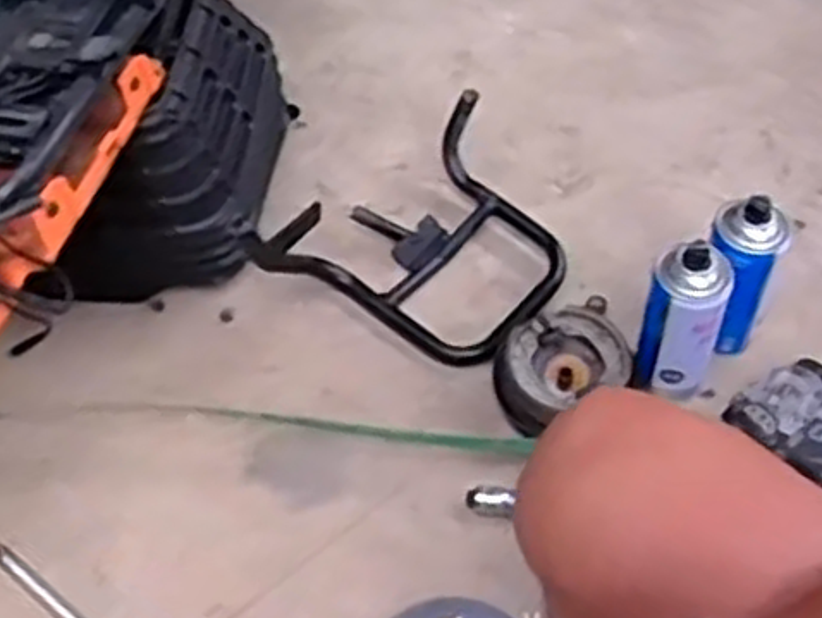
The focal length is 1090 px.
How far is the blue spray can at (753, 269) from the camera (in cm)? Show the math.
Edge pixels: (738, 199), (743, 352)
True size: about 13.5 cm
Size in pixels = sqrt((743 - 738)^2 + (352 - 199)^2) = 153 px
Distance from the camera = focal length * true size / size in pixels = 1090 * 13.5 / 153 = 96.2 cm
